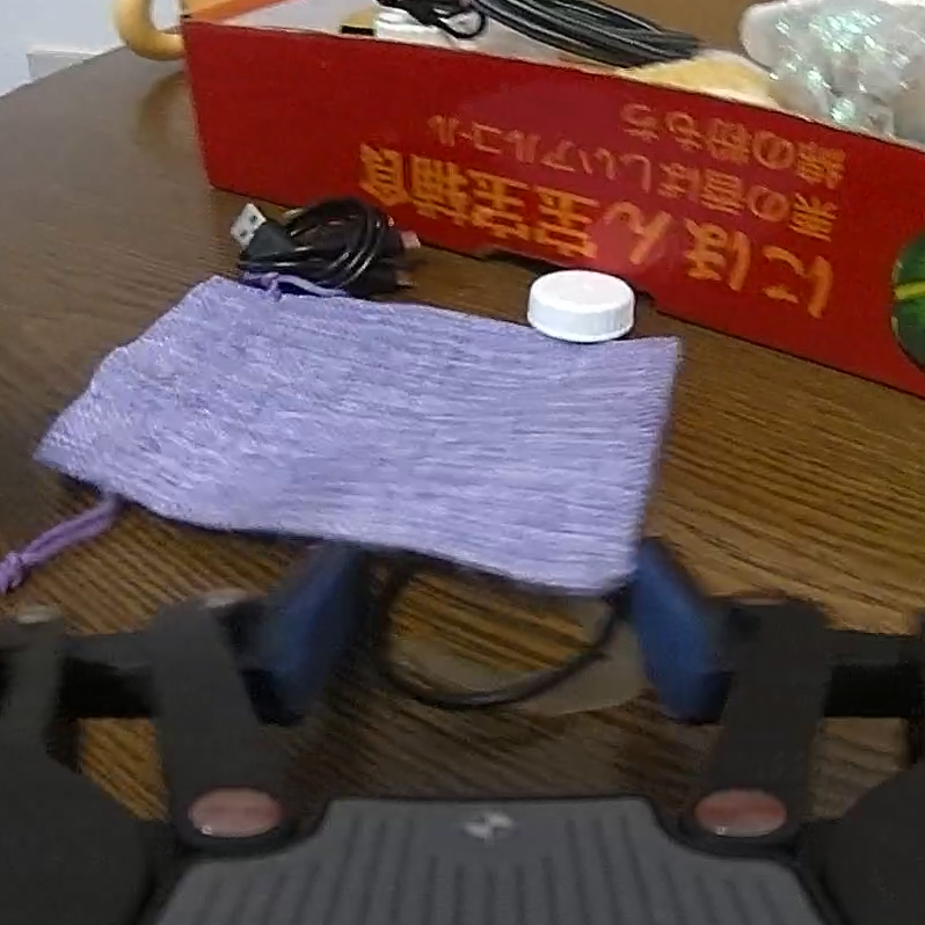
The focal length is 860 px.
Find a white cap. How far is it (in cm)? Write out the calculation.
Location: (581, 306)
Edges: (527, 307), (635, 307)
Apparent size = 635 - 527 = 108 px
Actual size ≈ 3.0 cm
Depth = focal length · actual size / apparent size = 860 · 3.0 / 108 = 23.9 cm
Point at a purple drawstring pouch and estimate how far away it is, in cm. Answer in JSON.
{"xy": [373, 425], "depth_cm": 20.2}
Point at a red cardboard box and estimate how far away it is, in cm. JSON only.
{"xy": [606, 192], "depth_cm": 23.7}
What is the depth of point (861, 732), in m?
0.131
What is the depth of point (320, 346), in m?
0.230
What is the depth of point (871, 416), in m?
0.213
